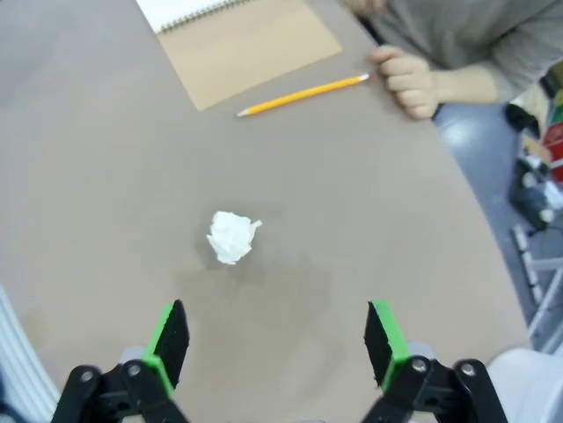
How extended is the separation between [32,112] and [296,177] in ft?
1.19

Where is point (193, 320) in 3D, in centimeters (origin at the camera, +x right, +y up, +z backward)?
(-9.4, -10.7, -32.0)

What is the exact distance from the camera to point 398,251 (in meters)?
0.36

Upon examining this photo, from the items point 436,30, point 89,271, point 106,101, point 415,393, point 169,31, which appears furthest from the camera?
point 436,30

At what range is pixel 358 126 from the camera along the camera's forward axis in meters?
0.37

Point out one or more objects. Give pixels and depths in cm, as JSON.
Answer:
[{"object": "crumpled paper ball", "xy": [232, 236], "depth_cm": 30.5}]

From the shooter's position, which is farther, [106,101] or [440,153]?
[440,153]

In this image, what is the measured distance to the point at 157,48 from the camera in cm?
34.9

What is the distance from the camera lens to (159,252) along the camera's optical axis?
32.3 centimetres

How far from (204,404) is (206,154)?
0.28 meters

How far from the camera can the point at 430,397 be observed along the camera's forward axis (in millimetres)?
81

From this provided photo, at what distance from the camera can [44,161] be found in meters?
0.31

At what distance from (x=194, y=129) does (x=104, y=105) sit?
0.12 meters

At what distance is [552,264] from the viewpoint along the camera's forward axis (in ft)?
3.97

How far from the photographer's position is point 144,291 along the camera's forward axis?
31.6 cm

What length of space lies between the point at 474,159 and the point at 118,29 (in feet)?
5.41

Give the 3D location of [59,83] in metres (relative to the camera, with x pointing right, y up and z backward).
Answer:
(-0.297, 0.181, -0.325)
